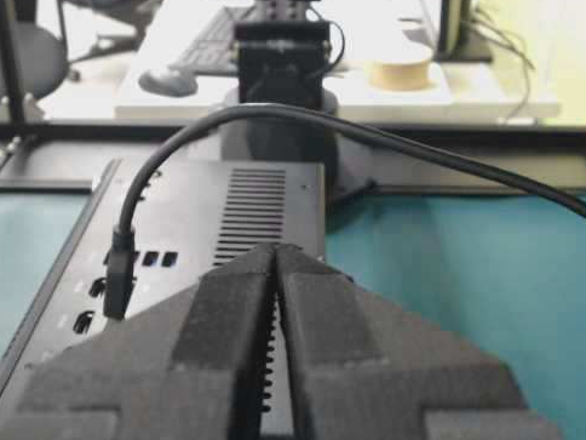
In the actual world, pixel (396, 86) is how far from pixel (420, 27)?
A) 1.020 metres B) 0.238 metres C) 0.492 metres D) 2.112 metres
B
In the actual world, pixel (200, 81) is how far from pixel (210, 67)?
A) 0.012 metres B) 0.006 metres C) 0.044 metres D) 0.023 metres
C
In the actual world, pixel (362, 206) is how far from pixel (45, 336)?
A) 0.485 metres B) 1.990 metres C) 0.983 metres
A
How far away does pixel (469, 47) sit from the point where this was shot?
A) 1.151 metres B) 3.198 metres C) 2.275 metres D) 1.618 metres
A
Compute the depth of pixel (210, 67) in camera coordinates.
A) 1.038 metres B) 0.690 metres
A
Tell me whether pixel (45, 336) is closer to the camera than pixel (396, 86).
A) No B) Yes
B
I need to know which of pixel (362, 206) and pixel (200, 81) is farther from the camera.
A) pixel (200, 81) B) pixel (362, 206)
A
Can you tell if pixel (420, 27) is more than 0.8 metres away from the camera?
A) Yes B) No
A
